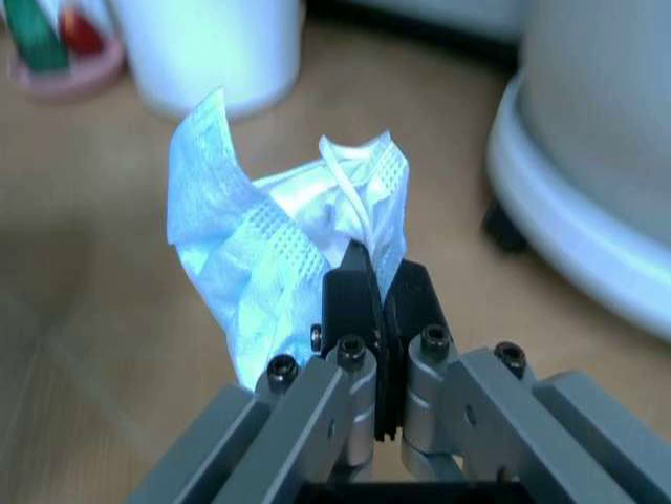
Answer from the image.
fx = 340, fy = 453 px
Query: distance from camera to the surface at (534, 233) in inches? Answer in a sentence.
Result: I'd say 15.2 inches.
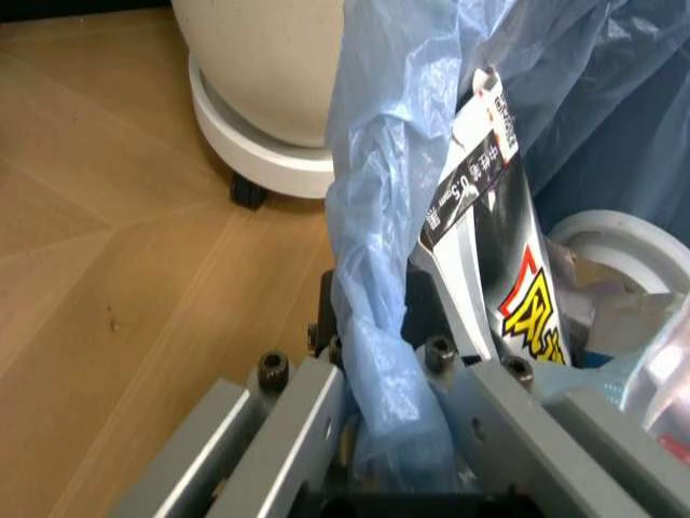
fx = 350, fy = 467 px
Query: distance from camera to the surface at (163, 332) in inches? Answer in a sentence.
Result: I'd say 19.2 inches.
